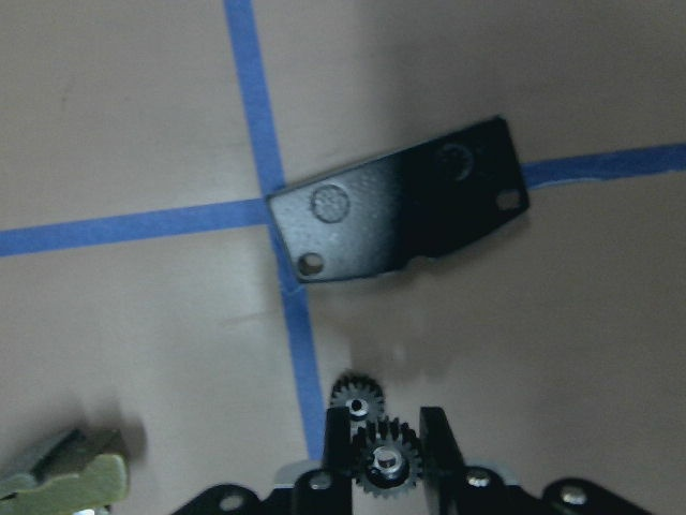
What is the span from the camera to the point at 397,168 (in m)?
0.18

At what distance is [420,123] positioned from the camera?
183 millimetres

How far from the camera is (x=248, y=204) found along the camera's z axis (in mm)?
189

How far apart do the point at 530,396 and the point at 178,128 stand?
6.78 inches

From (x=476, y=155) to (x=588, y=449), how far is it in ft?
0.42

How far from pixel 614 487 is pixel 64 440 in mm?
226

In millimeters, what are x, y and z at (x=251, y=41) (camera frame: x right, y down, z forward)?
(-34, -79, 180)

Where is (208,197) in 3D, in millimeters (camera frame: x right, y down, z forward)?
(-52, -23, 189)

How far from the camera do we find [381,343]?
0.20 metres

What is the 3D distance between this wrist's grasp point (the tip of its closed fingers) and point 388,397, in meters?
0.04

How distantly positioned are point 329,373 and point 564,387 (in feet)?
0.31

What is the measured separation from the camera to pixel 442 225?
180 millimetres

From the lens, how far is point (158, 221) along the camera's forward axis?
7.54 inches

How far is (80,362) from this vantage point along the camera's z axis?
20.2cm

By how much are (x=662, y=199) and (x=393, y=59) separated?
0.371ft

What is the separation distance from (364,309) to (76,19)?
15.1 cm

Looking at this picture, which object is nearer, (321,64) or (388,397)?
(321,64)

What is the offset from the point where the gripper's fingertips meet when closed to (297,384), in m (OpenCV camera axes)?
(-0.032, -0.007, 0.041)

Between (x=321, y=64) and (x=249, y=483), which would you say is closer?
(x=321, y=64)

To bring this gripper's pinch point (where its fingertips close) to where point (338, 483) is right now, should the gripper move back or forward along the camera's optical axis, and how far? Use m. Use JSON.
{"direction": "back", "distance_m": 0.047}

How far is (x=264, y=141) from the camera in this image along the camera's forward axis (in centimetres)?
18.5

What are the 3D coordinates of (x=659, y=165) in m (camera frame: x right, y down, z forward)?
(0.116, -0.035, 0.184)

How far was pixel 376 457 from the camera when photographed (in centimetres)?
15.0

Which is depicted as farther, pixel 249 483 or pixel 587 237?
pixel 249 483

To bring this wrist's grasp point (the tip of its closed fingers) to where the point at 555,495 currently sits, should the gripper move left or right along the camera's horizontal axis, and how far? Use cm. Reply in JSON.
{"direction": "right", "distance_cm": 3.2}
